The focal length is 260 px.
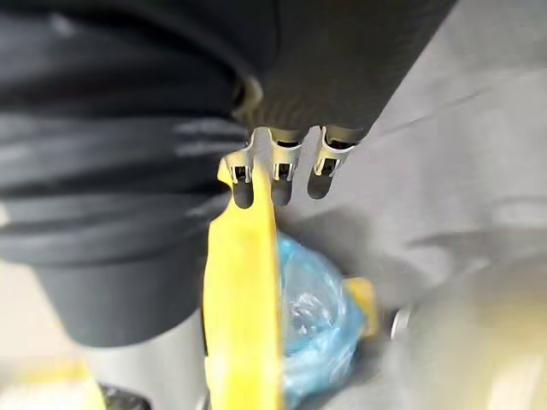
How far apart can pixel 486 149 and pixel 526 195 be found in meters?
0.109

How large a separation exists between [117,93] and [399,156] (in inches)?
25.69

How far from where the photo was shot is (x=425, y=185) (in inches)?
21.50

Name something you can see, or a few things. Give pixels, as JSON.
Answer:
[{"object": "crinkled blue plastic bag", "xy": [312, 320]}]

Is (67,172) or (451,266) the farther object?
(451,266)

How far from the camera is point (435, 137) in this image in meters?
0.559

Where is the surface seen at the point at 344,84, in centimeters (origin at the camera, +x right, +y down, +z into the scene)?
(2.0, -3.4, 6.7)

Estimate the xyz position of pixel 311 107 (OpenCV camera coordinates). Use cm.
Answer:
(1.3, -3.1, 7.5)

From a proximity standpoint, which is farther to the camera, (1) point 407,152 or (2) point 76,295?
(1) point 407,152

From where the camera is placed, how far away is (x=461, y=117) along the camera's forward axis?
537 mm

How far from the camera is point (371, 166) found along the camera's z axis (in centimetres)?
62.6

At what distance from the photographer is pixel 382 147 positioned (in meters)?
0.622

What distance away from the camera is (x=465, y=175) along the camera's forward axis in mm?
509

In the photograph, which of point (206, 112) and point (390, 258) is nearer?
point (206, 112)

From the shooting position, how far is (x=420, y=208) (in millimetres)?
539

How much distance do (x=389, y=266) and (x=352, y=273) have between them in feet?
0.263

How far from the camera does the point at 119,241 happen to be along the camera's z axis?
0.146 ft

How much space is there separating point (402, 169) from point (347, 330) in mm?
376
